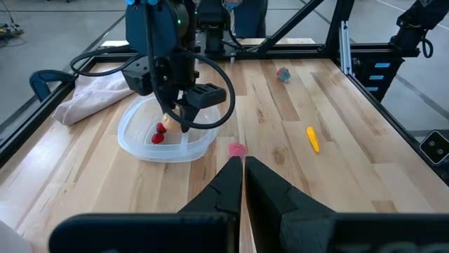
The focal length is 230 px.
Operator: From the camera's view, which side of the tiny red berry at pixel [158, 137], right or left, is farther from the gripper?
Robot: left
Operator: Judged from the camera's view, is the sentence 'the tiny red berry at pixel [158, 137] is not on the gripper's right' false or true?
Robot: true
